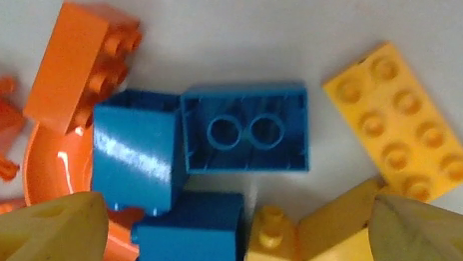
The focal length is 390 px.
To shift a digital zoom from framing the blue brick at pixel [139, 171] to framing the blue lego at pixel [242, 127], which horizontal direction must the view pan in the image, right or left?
right
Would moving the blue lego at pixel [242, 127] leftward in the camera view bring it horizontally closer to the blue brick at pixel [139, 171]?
yes
